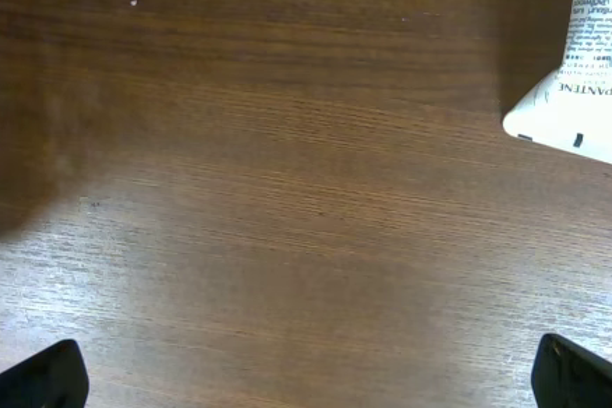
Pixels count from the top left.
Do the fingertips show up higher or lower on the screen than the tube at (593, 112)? Lower
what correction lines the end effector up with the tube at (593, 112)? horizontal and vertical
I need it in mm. Right: 128 mm, up: 19 mm
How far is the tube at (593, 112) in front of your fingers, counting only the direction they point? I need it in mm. Roughly 131 mm
